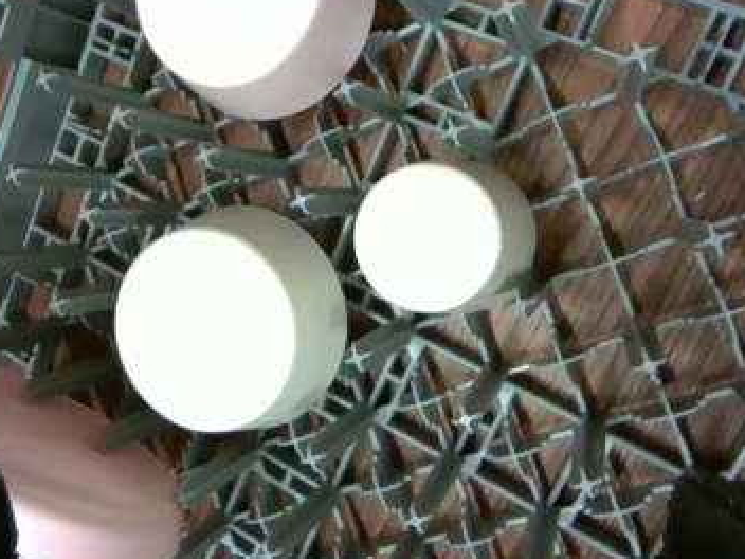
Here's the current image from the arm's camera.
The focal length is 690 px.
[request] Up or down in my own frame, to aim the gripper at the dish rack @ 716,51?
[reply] The gripper should go up.
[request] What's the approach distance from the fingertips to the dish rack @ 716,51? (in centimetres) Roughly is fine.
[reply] The dish rack @ 716,51: 26 cm.
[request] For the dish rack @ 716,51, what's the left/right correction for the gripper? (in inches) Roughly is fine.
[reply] For the dish rack @ 716,51: 7 in right.
